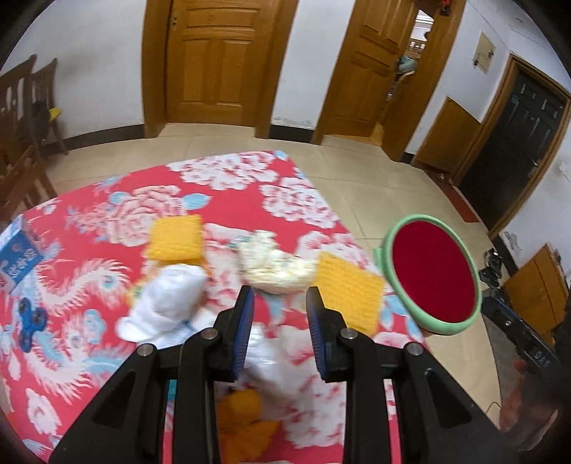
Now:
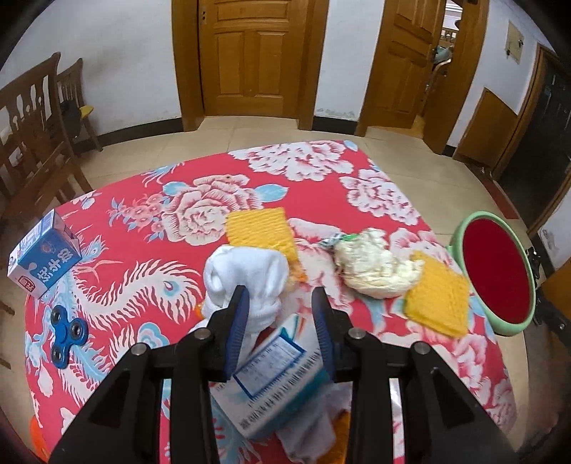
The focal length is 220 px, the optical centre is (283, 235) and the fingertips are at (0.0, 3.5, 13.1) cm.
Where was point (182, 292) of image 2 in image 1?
[117, 285]
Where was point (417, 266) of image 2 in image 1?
[309, 264]
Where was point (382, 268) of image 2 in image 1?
[272, 265]
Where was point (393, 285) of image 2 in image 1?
[280, 280]
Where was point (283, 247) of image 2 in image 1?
[190, 247]
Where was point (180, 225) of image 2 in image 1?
[119, 229]
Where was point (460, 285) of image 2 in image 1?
[372, 285]
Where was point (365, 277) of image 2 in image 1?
[254, 273]
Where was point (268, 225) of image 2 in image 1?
[182, 230]
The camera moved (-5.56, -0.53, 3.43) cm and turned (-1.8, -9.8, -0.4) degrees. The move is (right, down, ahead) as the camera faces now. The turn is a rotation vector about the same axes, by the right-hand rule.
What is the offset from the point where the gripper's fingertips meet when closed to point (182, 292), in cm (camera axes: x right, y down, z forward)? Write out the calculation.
In image 1: (117, 285)
Lens distortion: too large to triangulate
Depth by eye ≈ 17.7 cm
Right of the camera ≈ -9.0 cm
Down from the camera ≈ 5.1 cm
Offset = (right, down, depth) − fingertips = (-9.0, 5.1, 17.7) − (0.0, 3.5, 13.1) = (-9.0, 1.6, 4.6) cm
Between the fingers? no
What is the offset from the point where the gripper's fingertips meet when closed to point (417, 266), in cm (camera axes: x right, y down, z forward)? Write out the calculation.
In image 1: (309, 264)
Lens distortion: too large to triangulate
Depth by eye ≈ 16.0 cm
Right of the camera ≈ 11.4 cm
Down from the camera ≈ 2.5 cm
Offset = (right, down, depth) − fingertips = (11.4, 2.5, 16.0) − (0.0, 3.5, 13.1) = (11.4, -1.0, 2.9) cm
Between the fingers? no
